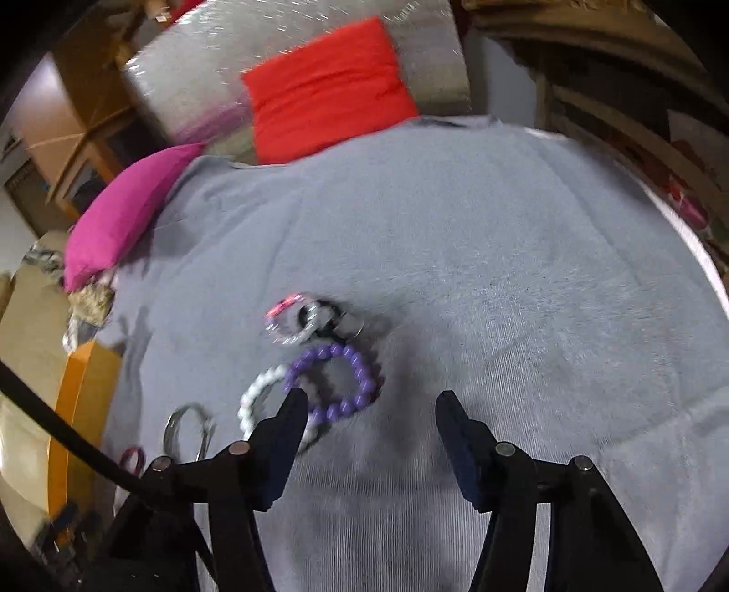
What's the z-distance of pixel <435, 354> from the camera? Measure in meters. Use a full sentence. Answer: In camera coordinates, pixel <435, 354> has a depth of 0.177 m.
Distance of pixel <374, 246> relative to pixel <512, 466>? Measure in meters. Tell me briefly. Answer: Straight-line distance, pixel <512, 466> to pixel <374, 246>: 0.219 m.
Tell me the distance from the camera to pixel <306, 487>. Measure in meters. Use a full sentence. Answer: The camera sees pixel <306, 487> at a depth of 0.149 m.
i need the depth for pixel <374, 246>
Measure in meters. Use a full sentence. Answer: Looking through the camera, pixel <374, 246> is about 0.249 m away.
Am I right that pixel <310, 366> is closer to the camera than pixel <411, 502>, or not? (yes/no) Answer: no
